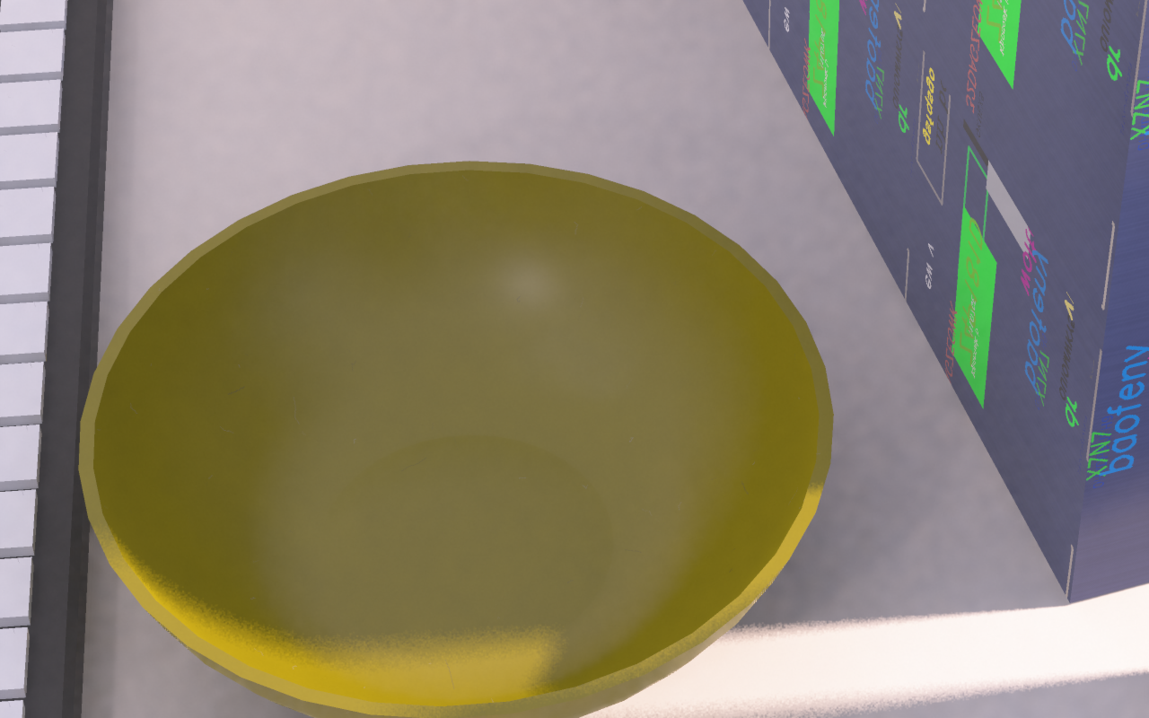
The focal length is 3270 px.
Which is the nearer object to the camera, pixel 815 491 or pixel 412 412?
pixel 815 491

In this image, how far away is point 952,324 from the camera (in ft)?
2.382

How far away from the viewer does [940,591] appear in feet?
2.288

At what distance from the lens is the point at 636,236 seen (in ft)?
2.371

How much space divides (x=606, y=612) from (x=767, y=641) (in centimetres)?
3.5

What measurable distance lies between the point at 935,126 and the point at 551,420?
4.22 inches

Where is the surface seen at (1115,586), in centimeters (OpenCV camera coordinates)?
(11.5, 4.8, 69.4)

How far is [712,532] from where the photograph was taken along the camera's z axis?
694 mm

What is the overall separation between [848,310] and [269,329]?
0.442ft

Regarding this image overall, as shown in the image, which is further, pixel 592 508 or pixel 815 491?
pixel 592 508

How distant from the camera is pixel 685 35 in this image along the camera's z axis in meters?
0.824

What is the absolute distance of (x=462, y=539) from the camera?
2.315 ft

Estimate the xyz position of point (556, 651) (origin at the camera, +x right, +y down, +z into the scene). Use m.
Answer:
(-0.004, 0.061, 0.683)

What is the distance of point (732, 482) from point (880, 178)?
0.311 ft

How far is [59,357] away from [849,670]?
191mm

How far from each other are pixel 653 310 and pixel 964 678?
0.356 ft

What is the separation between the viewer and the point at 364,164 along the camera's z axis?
795mm

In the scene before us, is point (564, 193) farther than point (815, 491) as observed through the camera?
Yes

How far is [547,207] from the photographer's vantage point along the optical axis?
728 millimetres

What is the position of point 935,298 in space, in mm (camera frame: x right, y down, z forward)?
(81, -14, 734)

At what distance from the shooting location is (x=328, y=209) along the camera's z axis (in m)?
0.725
